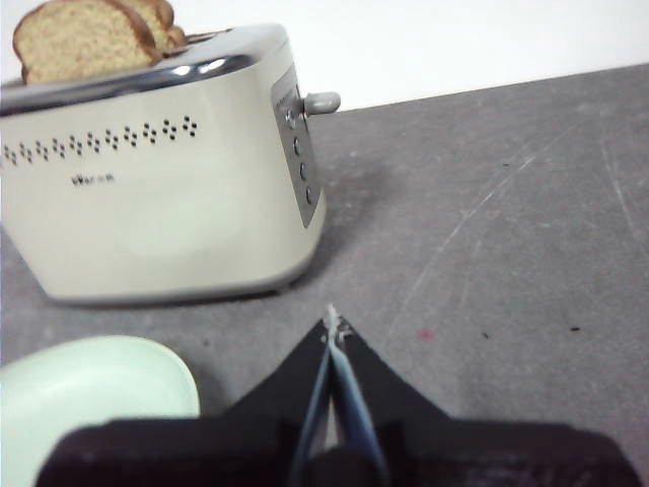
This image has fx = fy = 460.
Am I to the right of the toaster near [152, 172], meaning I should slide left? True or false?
true
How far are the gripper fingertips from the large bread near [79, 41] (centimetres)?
about 30.2 cm
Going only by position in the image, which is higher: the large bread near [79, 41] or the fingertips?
the large bread near [79, 41]
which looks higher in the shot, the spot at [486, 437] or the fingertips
the fingertips
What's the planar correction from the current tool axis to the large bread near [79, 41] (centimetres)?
left: 17.4 cm; up: 8.7 cm
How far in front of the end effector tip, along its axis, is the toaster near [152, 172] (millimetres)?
about 181 mm
